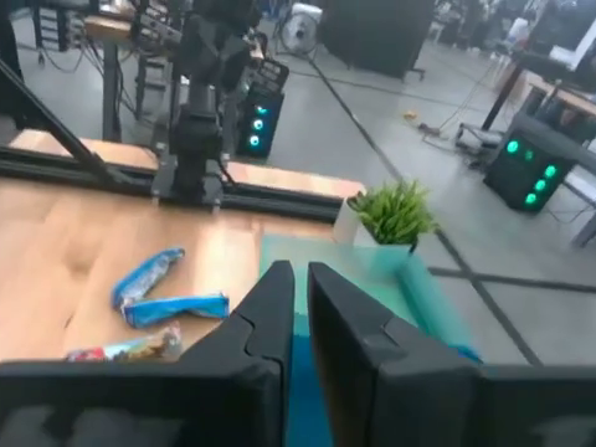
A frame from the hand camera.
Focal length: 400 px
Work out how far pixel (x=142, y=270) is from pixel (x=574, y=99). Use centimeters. roughly 469.1 cm
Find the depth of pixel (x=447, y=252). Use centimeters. Maybe 284.1 cm.
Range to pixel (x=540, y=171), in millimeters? Estimated at 3750 mm.
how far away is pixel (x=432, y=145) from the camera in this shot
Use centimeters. Maybe 484.3 cm.
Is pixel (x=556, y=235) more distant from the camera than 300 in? no
